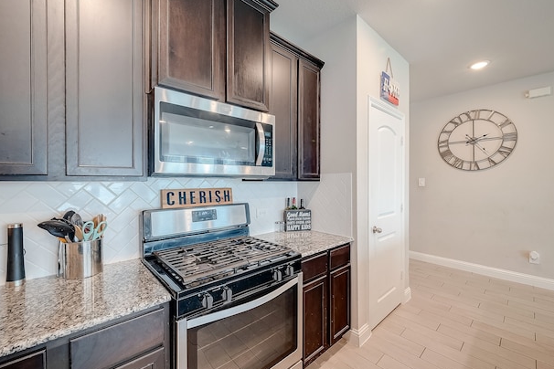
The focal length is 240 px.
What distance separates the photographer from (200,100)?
1.35 m

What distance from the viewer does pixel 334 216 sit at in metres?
2.17

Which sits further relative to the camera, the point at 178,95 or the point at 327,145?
the point at 327,145

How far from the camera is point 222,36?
57.8 inches

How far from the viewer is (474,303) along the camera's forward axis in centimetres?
271

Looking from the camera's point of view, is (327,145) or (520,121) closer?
(327,145)

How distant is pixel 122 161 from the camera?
3.86 feet

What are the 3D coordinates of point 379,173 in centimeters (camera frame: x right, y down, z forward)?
(97, -11, 229)

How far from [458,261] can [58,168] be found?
4.78 m

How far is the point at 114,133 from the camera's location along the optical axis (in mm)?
1153

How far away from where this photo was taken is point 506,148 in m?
3.33

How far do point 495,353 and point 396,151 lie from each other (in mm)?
1868

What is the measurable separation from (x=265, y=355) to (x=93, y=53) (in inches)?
70.3

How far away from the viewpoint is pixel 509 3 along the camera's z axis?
6.04 ft

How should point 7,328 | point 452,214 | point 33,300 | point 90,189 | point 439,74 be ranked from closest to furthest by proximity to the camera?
point 7,328 < point 33,300 < point 90,189 < point 439,74 < point 452,214

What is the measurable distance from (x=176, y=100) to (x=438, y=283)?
3754mm

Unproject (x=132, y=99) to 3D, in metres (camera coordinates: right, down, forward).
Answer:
(-0.73, -0.43, 1.20)

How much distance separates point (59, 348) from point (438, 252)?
4.63 meters

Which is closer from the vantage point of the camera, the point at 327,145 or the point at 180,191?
the point at 180,191

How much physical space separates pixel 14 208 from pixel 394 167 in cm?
286

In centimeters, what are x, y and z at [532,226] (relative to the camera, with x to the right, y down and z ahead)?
(335, 56, 319)

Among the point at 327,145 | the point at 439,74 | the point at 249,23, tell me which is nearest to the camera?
the point at 249,23

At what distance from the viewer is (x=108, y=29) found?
1.12 metres
